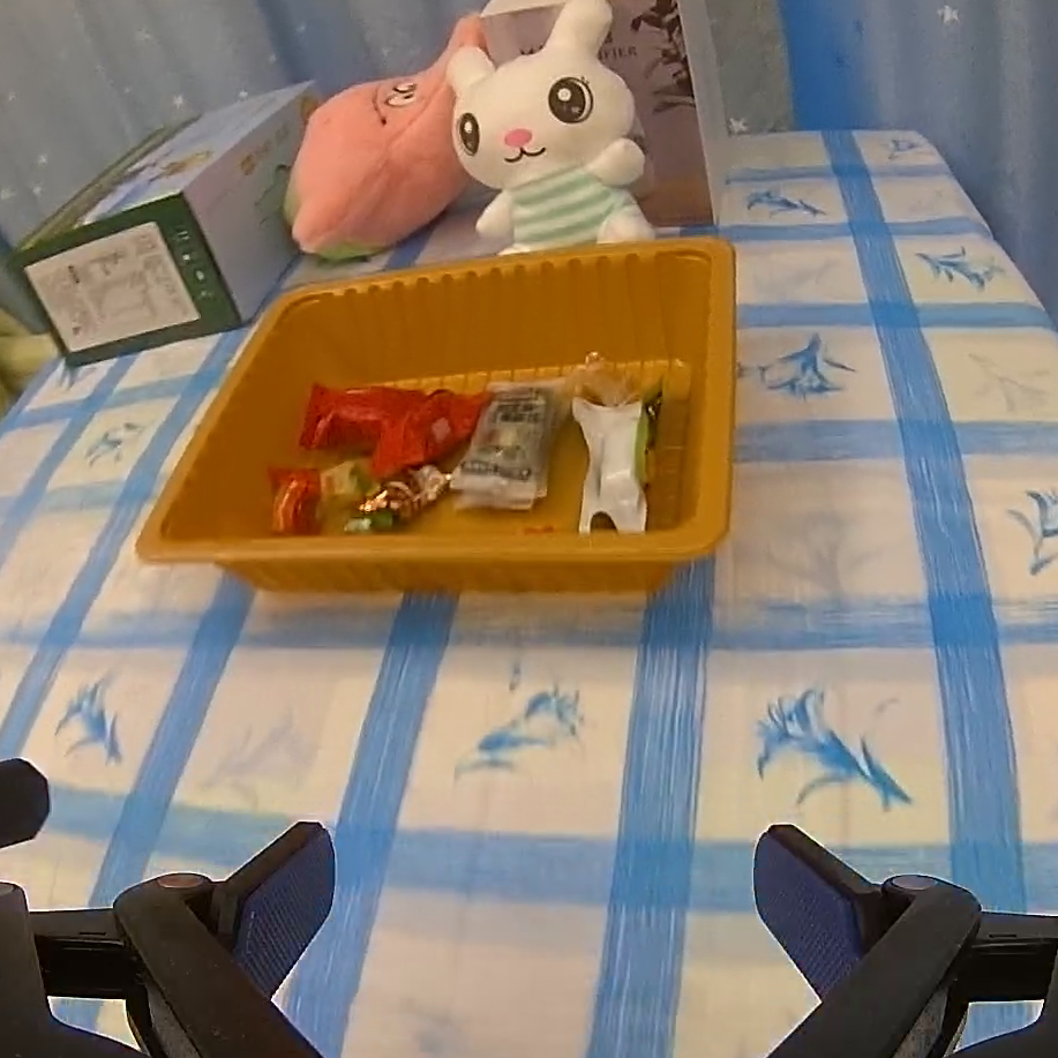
How far is the white packet at (612, 470) from where the picture was taken (centimetres)? roughly 39.1 cm
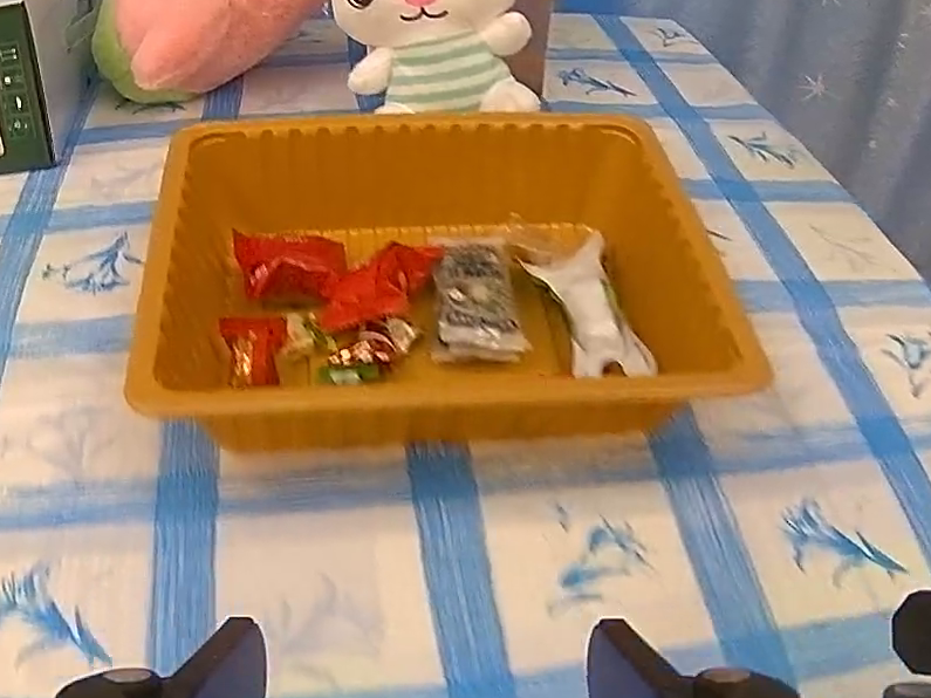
How far is the white bunny plush from where the picture was taken (centimetres)? roughly 50.3 cm
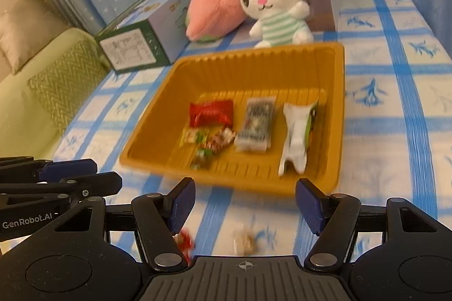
How far is the pale candy at (244, 241) from where the picture was taken (centimetres)? roughly 25.8 cm
